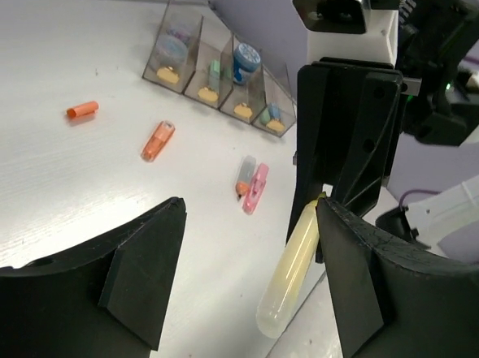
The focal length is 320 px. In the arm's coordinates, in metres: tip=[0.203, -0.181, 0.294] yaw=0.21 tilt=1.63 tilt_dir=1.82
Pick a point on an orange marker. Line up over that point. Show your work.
Orange marker: pixel (165, 130)
Where the gripper would land: (106, 343)
Error right in the picture ≈ -0.011 m (as if seen from straight overhead; perspective puts the point's pixel right of the landing spot)
Error up in the picture ≈ 0.310 m
Picture right, in the arm's axes = (cos(yaw), sin(yaw)) = (cos(0.21), sin(0.21)) = (0.978, 0.208)
Picture up, in the arm's axes = (-sin(yaw), cos(yaw)) = (-0.208, 0.978)
Move = error right * picture right + error up * picture up = -0.011 * (0.978, 0.208) + 0.310 * (-0.208, 0.978) = (-0.075, 0.301) m
Goal = tip + move = (0.203, -0.181) + (-0.075, 0.301) = (0.128, 0.120) m
Length of the move = sqrt((-0.075)^2 + 0.301^2) = 0.310 m
Lined up before moving (within 0.02 m)? 0.310 >= 0.02, so no
